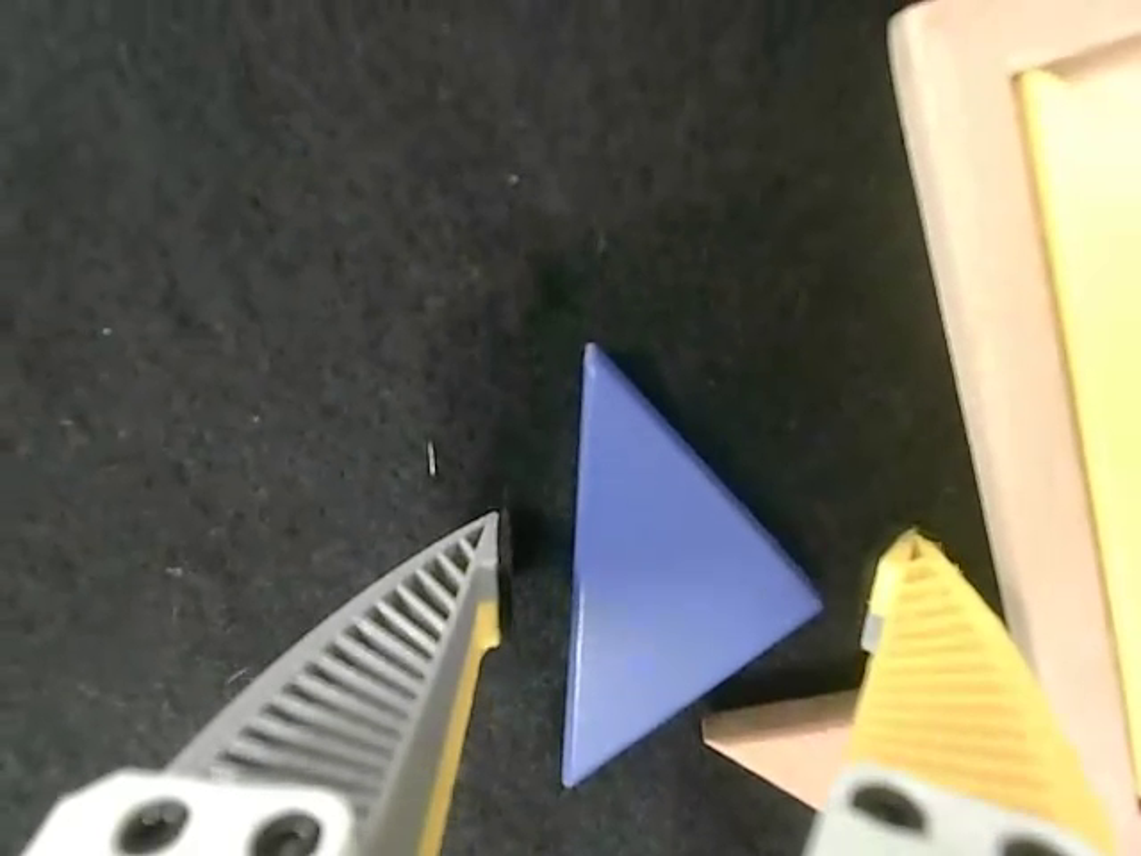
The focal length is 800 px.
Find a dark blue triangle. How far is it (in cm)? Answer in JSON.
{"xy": [660, 571], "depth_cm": 12.3}
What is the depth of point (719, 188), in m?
0.110
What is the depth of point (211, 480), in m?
0.133
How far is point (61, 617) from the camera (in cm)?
14.5
